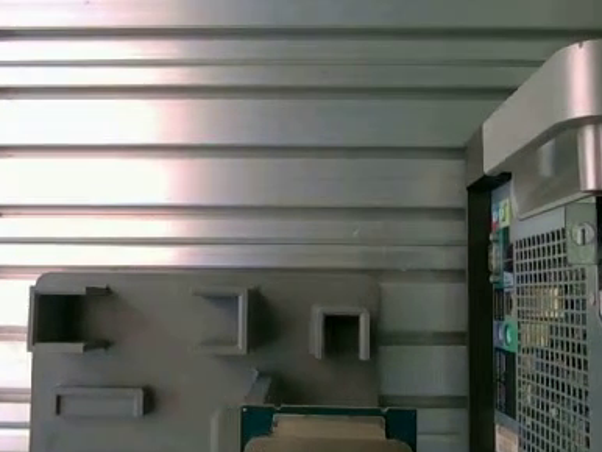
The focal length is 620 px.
By my estimate, the grey holder block at 184,395 is 0.381m from the camera.
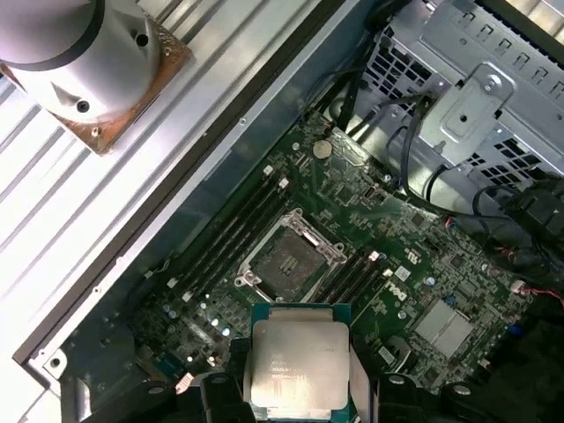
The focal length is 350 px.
By my estimate, the cpu at 299,361 is 0.151m from the camera.
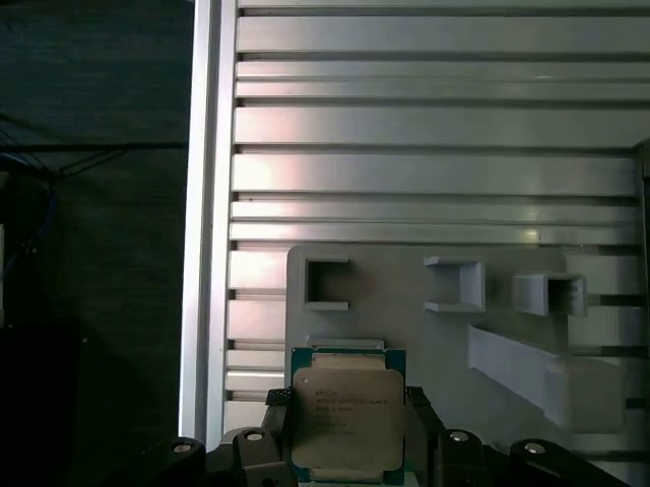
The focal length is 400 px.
By my estimate, the cpu at 348,414 is 0.152m from the camera.
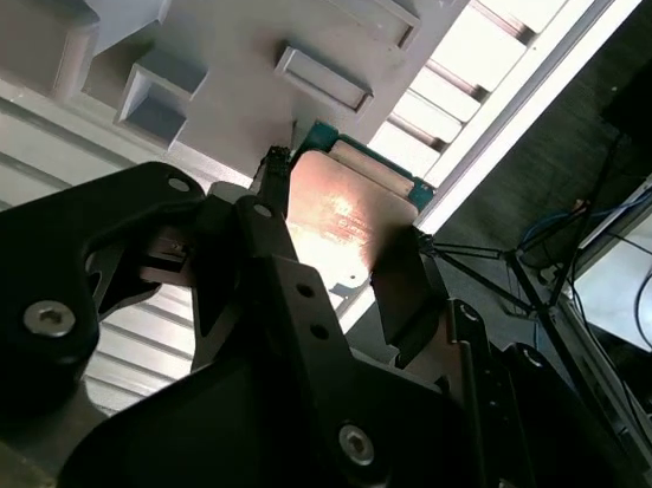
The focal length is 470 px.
By my estimate, the cpu at 340,218 is 0.147m from the camera.
